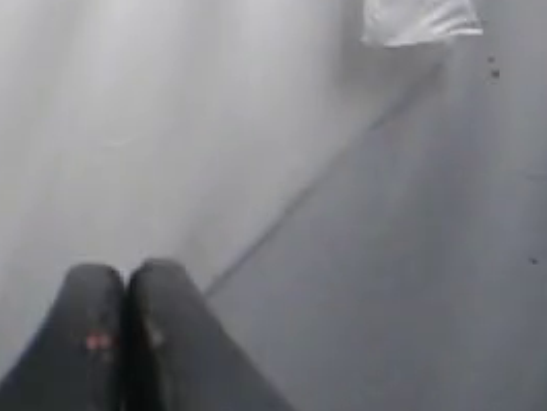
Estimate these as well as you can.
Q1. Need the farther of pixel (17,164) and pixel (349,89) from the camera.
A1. pixel (349,89)

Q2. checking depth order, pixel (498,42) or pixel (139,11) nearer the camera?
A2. pixel (139,11)

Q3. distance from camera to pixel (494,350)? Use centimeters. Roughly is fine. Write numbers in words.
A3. one hundred forty-four centimetres

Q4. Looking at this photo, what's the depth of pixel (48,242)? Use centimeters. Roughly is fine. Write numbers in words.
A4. one hundred fifteen centimetres

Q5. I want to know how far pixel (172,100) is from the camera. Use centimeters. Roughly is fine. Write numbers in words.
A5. one hundred twenty centimetres

